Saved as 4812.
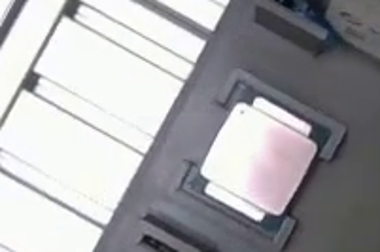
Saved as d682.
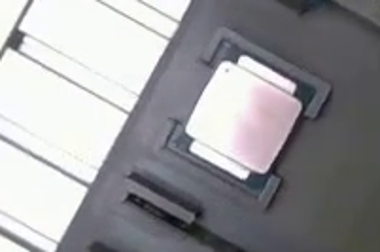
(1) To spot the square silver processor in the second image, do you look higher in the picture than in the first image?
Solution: yes
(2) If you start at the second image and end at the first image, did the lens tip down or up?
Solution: up
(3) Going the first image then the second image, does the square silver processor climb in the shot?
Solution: yes
